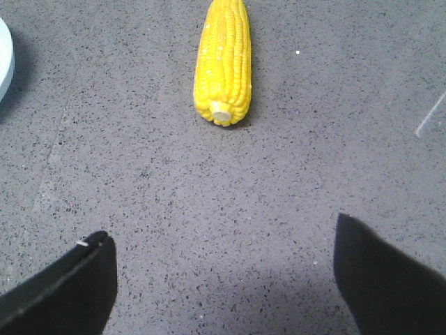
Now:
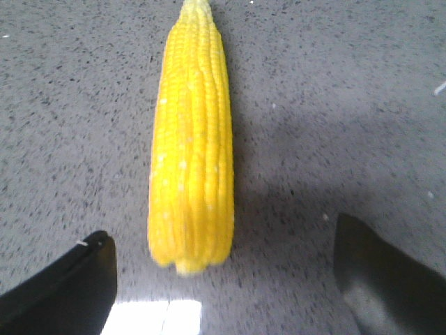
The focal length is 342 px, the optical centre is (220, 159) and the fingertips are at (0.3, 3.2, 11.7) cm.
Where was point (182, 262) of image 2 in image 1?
[217, 101]
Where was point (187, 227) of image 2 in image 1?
[222, 76]
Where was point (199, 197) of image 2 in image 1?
[230, 64]
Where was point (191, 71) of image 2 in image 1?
[226, 10]
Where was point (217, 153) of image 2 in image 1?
[242, 48]
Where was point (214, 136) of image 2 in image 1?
[240, 39]
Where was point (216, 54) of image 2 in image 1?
[242, 8]
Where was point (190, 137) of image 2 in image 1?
[225, 37]
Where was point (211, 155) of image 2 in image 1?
[238, 47]
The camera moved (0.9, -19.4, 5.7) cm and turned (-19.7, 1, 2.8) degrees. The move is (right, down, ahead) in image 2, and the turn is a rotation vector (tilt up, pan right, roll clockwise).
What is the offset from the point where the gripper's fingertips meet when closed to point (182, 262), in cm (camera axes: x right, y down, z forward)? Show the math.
Match in image 1: (217, 101)
Lens distortion: small
With the camera's turn undone = (217, 101) rotated by (19.7, -1, -2.8) degrees = (204, -33)
Shift in y = -33 − 262 = -295 px
Pixels from centre = -33 − 159 = -192 px
Depth = (focal length × move down − pixels from centre × move ahead) ÷ shift = (342 × (-19.4) − (-192) × 5.7) ÷ (-295) = (-6634.8 − (-1094.4)) ÷ (-295) = -5540.4 ÷ (-295) = 18.8 cm
Right of the camera = (x − centre x) × depth ÷ focal length = (182 − 220) × 18.8 ÷ 342 = -2.1 cm
Down from the camera = (y − centre y) × depth ÷ focal length = (262 − 159) × 18.8 ÷ 342 = 5.7 cm
Offset = (right, down, depth) − fingertips = (-2.1, 5.7, 18.8) − (0.3, 3.2, 11.7) = (-2.4, 2.5, 7.1) cm
Between the fingers? no
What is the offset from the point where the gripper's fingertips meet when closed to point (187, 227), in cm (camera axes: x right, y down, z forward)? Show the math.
Match in image 1: (222, 76)
Lens distortion: small
With the camera's turn undone = (222, 76) rotated by (19.7, -1, -2.8) degrees = (208, -66)
Shift in y = -66 − 227 = -293 px
Pixels from centre = -66 − 159 = -225 px
Depth = (focal length × move down − pixels from centre × move ahead) ÷ shift = (342 × (-19.4) − (-225) × 5.7) ÷ (-293) = (-6634.8 − (-1282.5)) ÷ (-293) = -5352.3 ÷ (-293) = 18.3 cm
Right of the camera = (x − centre x) × depth ÷ focal length = (187 − 220) × 18.3 ÷ 342 = -1.8 cm
Down from the camera = (y − centre y) × depth ÷ focal length = (227 − 159) × 18.3 ÷ 342 = 3.6 cm
Offset = (right, down, depth) − fingertips = (-1.8, 3.6, 18.3) − (0.3, 3.2, 11.7) = (-2.1, 0.4, 6.6) cm
Between the fingers? no
